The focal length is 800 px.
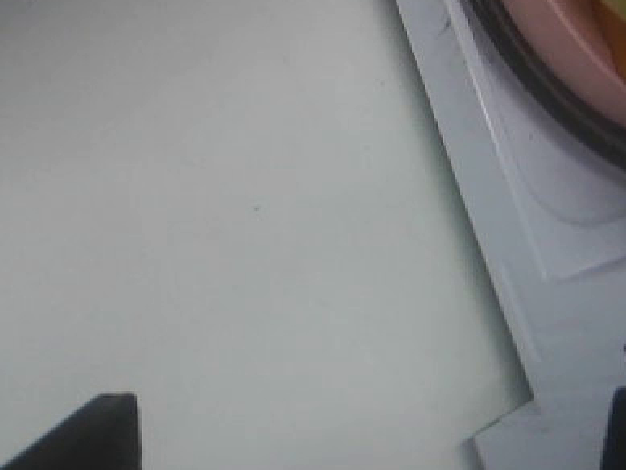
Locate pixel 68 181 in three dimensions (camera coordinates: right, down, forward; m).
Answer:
(-0.082, -0.018, 0.278)

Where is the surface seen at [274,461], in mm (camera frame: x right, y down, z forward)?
(-13, 79, 283)

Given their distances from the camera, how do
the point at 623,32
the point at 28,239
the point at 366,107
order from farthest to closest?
1. the point at 366,107
2. the point at 623,32
3. the point at 28,239

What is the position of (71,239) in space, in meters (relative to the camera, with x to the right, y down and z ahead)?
(-0.079, 0.001, 0.274)

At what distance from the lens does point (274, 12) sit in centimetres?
32.5

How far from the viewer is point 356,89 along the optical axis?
13.19 inches

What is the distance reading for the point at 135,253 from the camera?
0.282 metres

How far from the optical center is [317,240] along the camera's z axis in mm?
312

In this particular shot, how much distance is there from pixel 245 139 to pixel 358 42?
7.0cm

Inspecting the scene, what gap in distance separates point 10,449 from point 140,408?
0.040m

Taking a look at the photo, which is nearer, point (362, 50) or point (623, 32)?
point (623, 32)

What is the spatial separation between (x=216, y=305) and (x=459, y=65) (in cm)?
12.4

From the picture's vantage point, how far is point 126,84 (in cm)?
29.6

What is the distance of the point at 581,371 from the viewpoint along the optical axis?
0.825ft

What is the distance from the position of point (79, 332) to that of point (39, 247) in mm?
31

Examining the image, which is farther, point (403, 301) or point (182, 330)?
point (403, 301)

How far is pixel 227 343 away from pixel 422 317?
3.28 inches

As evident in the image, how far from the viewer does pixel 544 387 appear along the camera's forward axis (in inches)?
10.57

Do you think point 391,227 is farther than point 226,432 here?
Yes

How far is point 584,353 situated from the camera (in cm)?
24.8

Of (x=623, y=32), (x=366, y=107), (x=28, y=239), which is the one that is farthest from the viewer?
(x=366, y=107)

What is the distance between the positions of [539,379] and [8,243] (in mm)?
180

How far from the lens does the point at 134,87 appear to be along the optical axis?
0.974 ft
